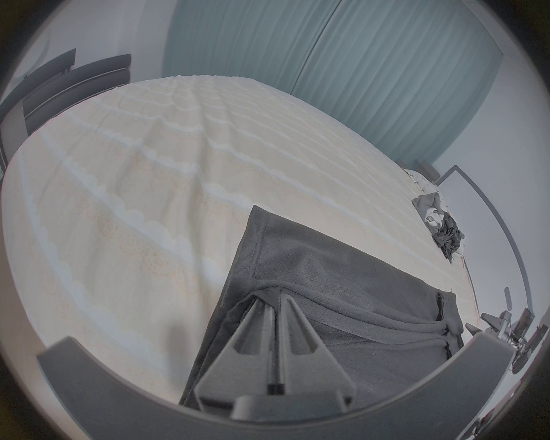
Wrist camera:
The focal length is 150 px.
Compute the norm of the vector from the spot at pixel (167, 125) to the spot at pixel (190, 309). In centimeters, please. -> ~26.6 cm
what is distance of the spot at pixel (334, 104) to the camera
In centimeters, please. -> ~113.9 cm
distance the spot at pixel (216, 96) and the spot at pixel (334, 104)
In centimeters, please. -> ~132.9 cm
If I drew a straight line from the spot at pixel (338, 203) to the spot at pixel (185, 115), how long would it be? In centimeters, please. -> ~31.8 cm
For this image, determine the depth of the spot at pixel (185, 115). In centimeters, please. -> ~21.5 cm
